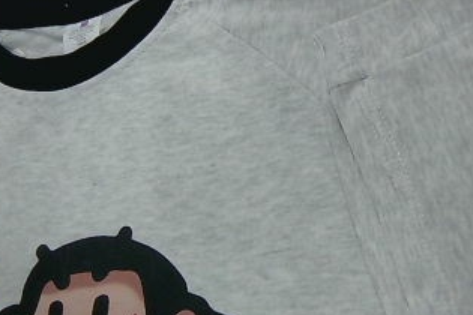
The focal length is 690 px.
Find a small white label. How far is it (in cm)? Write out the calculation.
Pixel: (77, 35)
Opposite edges: (63, 43), (100, 25)
Span in pixels = √((100 - 63)² + (43 - 25)²) = 41 px
Physical span ≈ 2.5 cm
Distance from the camera = focal length × physical span / span in pixels = 690 × 2.5 / 41 = 42.1 cm
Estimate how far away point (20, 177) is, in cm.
39.8
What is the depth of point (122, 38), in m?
0.397
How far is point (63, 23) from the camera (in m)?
0.419
